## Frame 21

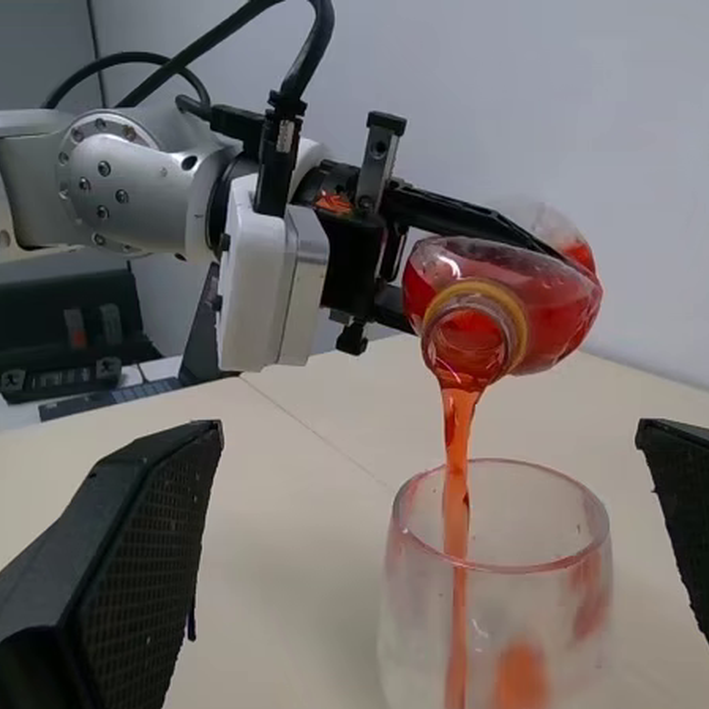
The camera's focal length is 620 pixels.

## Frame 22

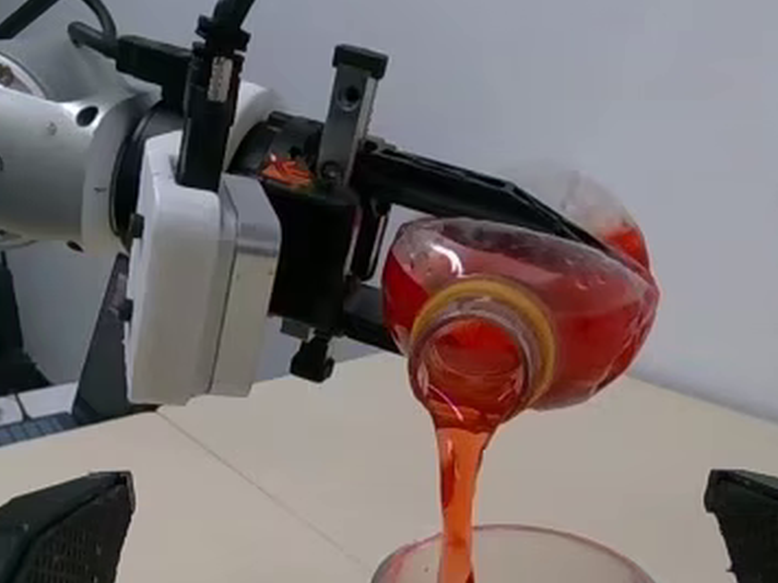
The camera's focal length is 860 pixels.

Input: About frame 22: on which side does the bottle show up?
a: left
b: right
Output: b
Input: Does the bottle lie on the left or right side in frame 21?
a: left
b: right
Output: b
